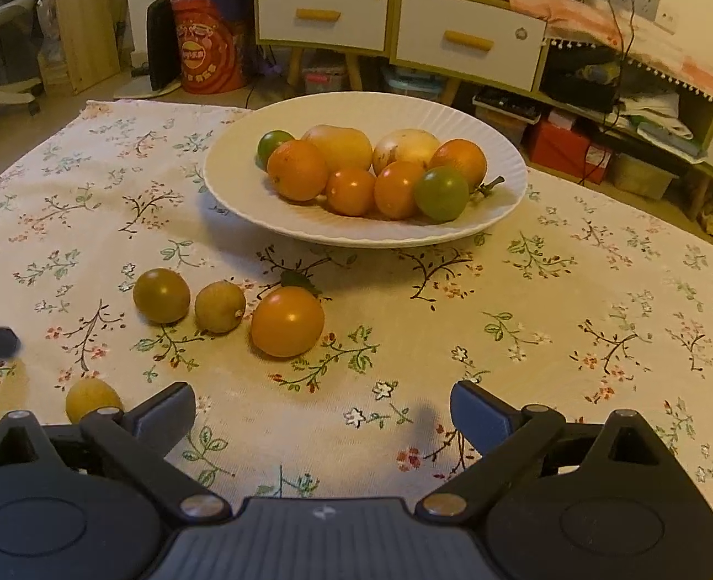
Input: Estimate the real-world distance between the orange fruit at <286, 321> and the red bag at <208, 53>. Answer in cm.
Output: 125.9
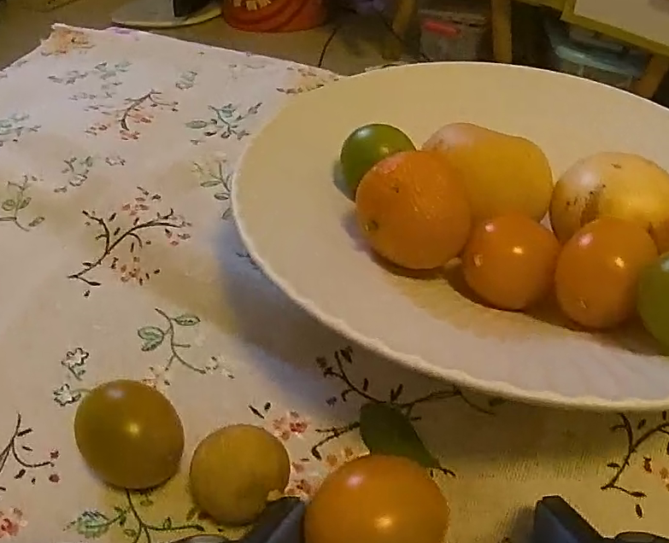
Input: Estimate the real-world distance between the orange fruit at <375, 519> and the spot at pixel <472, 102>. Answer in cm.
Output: 20.4
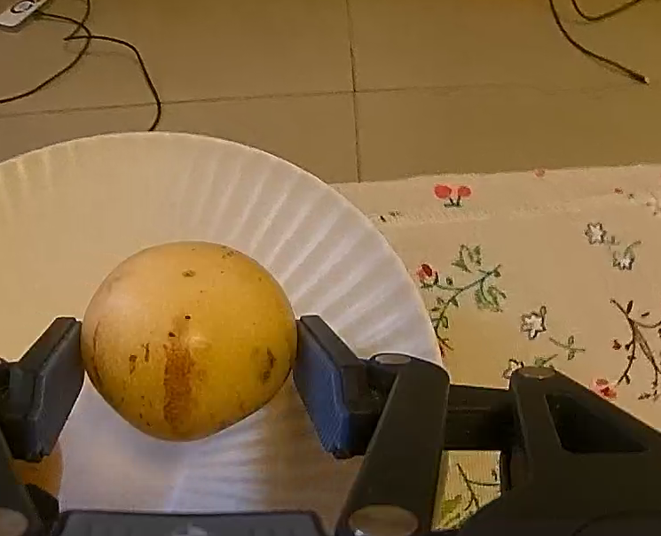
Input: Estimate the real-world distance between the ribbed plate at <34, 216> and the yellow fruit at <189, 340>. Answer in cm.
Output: 12.6
